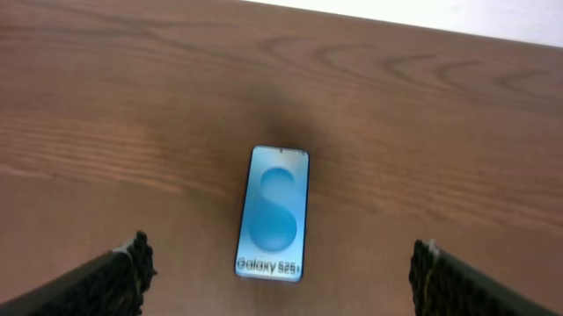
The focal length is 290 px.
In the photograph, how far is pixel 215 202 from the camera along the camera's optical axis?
33.9 cm

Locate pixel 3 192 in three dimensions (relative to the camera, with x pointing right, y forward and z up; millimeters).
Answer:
(-317, 320, -39)

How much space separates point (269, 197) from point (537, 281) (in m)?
0.335

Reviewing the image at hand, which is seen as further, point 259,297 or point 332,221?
point 332,221

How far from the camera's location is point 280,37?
0.459m

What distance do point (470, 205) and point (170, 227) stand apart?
37.5 centimetres

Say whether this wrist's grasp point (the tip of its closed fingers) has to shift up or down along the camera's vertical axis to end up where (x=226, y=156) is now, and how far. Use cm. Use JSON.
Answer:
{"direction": "up", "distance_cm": 3.6}

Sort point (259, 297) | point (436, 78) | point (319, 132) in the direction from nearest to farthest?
point (259, 297), point (319, 132), point (436, 78)

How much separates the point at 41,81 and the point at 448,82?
0.596 meters

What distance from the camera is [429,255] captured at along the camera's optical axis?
90mm

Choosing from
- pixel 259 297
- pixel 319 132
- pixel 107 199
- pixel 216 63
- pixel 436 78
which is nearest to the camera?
pixel 259 297

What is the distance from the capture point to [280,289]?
0.307m

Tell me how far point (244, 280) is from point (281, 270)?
0.041 meters

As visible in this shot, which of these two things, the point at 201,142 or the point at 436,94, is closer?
the point at 201,142

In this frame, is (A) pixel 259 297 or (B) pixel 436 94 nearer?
(A) pixel 259 297

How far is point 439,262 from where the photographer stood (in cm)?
8.5

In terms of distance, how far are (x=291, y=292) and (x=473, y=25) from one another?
534 millimetres

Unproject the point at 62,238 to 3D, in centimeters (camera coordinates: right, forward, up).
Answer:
(-23.9, 30.6, -8.7)

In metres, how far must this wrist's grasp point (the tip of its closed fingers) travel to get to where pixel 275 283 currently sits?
0.237

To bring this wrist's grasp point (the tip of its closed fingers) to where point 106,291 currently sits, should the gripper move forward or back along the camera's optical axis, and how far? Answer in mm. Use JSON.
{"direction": "back", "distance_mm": 18}

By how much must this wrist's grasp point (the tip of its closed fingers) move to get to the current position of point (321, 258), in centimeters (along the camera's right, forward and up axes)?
(4.4, 22.9, -8.0)

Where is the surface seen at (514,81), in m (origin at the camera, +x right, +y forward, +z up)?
(0.384, 0.471, 0.129)

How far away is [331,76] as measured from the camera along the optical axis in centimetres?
43.5

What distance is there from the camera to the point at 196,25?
0.451 meters

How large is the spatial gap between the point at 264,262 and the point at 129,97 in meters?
0.281

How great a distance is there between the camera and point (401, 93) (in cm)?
43.6

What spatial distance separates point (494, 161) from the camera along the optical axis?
40.2 cm
